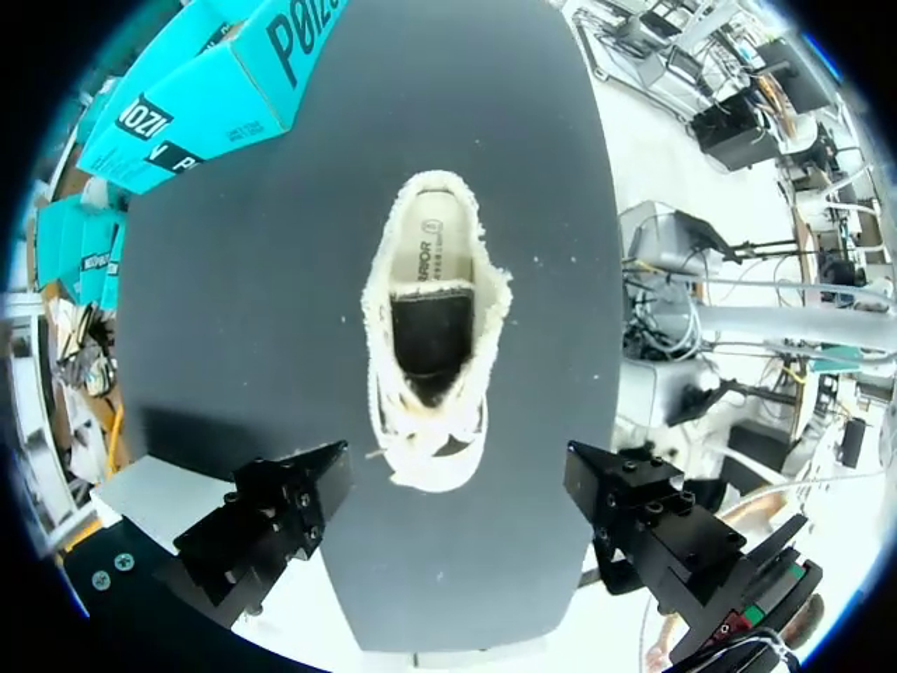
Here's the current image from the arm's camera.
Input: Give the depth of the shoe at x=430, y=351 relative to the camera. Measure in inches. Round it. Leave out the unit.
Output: 8
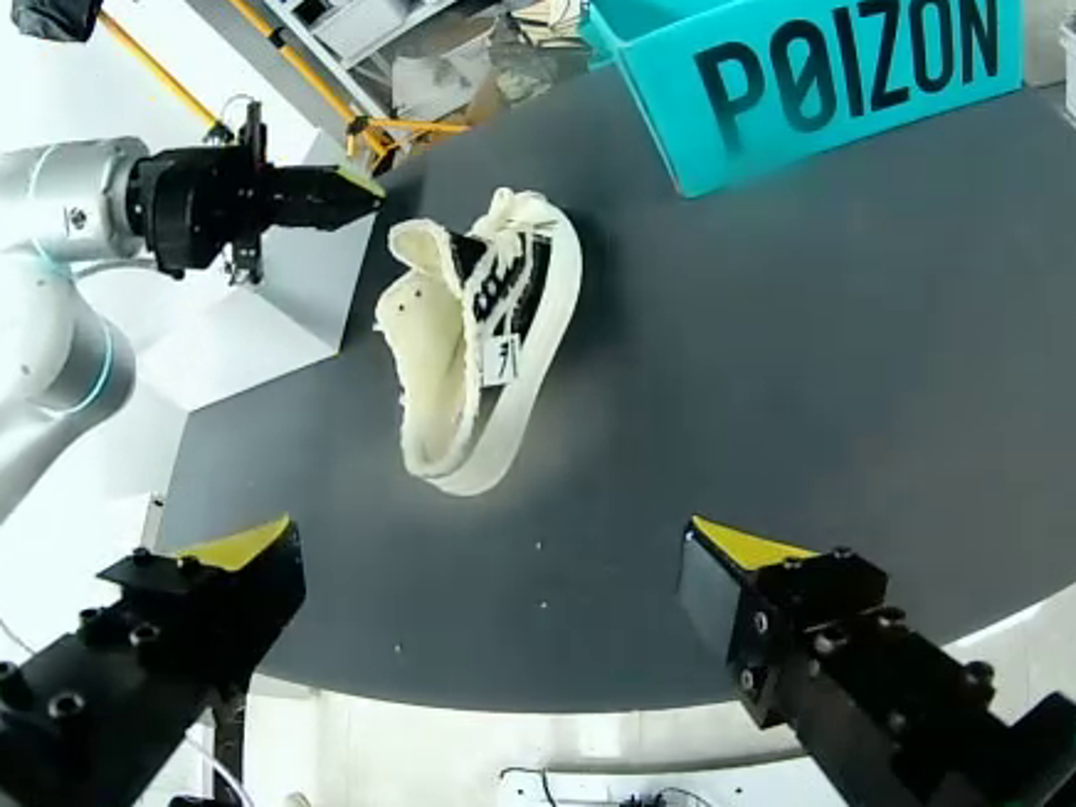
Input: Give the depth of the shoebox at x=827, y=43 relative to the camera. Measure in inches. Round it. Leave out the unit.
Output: 11
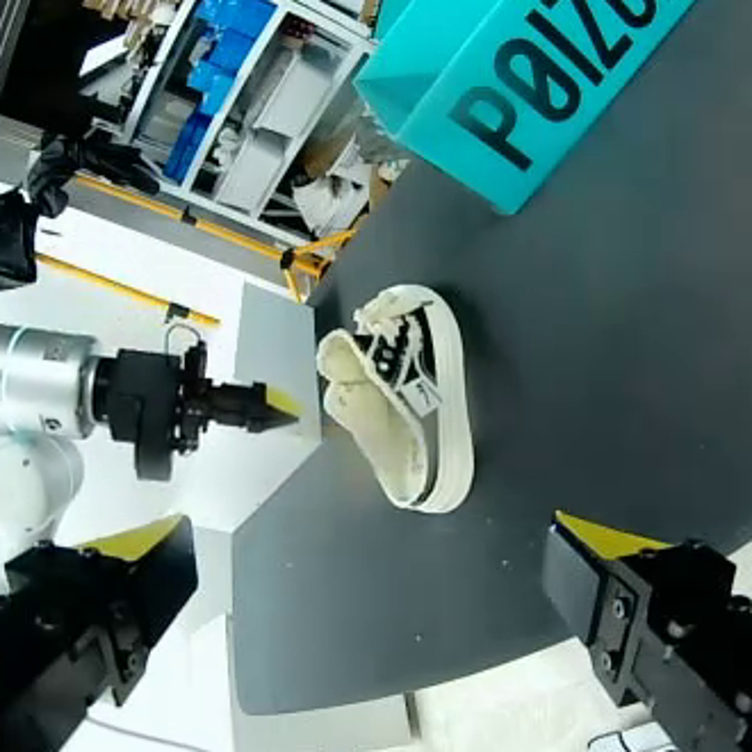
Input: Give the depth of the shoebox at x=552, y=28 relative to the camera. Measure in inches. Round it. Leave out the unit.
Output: 13
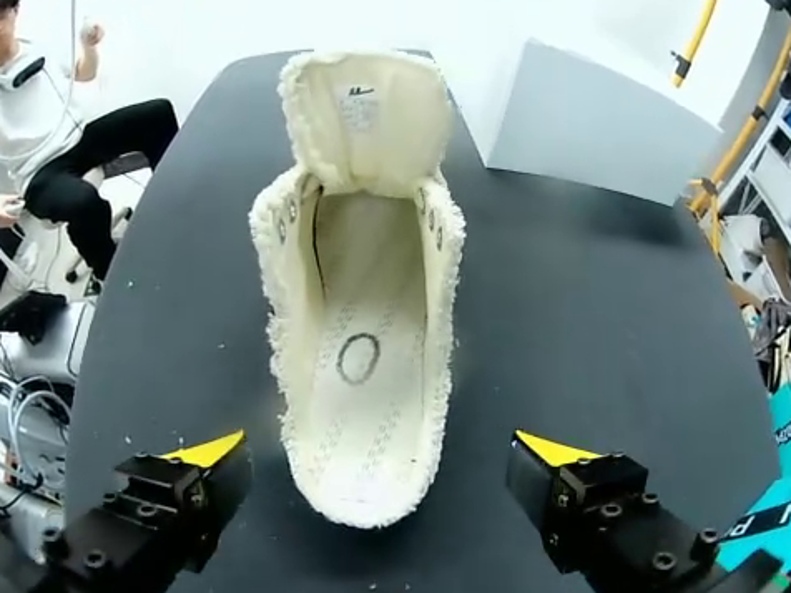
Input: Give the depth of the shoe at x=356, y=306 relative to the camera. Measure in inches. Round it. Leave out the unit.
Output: 8
